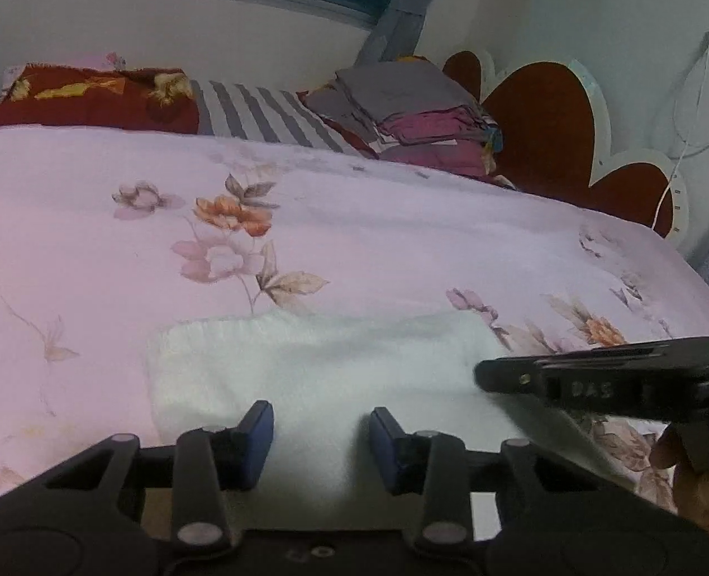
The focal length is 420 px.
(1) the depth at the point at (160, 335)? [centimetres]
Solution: 18.3
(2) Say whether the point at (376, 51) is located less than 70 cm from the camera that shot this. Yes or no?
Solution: no
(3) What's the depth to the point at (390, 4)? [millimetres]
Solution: 1566
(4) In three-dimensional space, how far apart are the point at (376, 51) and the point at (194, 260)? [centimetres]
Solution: 181.1
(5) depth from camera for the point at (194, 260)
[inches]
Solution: 9.0
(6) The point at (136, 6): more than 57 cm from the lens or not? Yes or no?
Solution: yes
